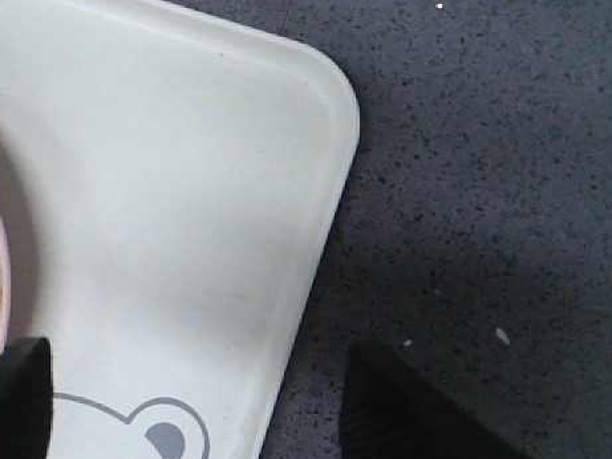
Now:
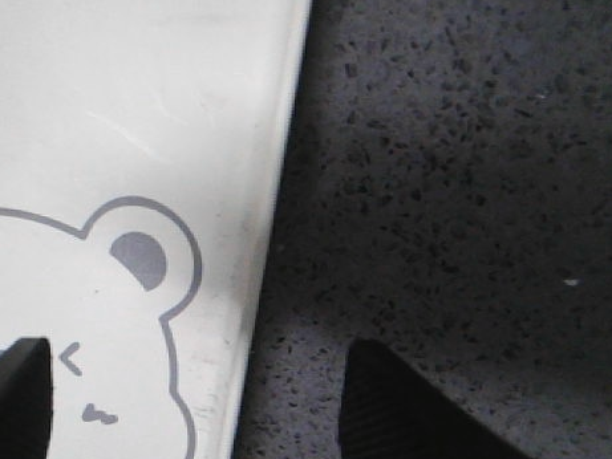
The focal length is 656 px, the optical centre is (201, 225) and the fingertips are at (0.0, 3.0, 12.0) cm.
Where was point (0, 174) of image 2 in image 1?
[77, 371]
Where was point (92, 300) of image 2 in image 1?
out of view
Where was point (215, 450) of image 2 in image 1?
out of view
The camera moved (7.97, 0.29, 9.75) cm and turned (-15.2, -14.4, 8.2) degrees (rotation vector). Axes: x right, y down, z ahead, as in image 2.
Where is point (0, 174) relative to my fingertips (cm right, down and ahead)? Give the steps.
Match in image 1: (77, 371)
Lens distortion: small
Without the rotation = (77, 371) rotated by (15.2, 14.4, -8.2) degrees = (254, 197)
Disparity in x = 254 - 0 = 254 px
Pixels from centre = 254 - 201 = 53 px
Depth = (focal length · move right - pixels from centre · move ahead) / disparity = (656 · 7.97 - 53 · 9.75) / 254 = (5228.32 - 516.75) / 254 = 4711.57 / 254 = 18.5 cm
Right of the camera = (x - centre x) · depth / focal length = (0 - 201) · 18.5 / 656 = -5.7 cm
Down from the camera = (y - centre y) · depth / focal length = (174 - 225) · 18.5 / 656 = -1.4 cm
Offset = (right, down, depth) - fingertips = (-5.7, -1.4, 18.5) - (0.0, 3.0, 12.0) = (-5.7, -4.4, 6.5) cm
If I closed now, would that point be between the fingertips? no
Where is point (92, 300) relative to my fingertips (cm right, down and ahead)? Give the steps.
Match in image 1: out of view, so can't triangulate
Estimated depth ≈ 18.8 cm
Right of the camera = (x - centre x) · depth / focal length = (92 - 201) · 18.8 / 656 = -3.1 cm
Down from the camera = (y - centre y) · depth / focal length = (300 - 225) · 18.8 / 656 = 2.1 cm
Offset = (right, down, depth) - fingertips = (-3.1, 2.1, 18.8) - (0.0, 3.0, 12.0) = (-3.1, -0.9, 6.8) cm
If I closed now, would that point be between the fingertips? no
